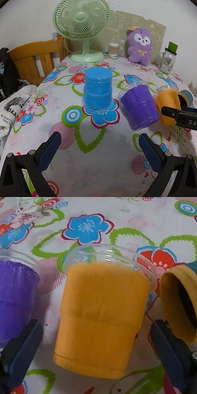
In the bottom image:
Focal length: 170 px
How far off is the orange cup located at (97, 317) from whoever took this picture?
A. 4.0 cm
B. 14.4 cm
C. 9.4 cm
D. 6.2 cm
C.
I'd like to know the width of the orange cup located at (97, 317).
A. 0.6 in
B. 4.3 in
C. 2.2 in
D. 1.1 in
C.
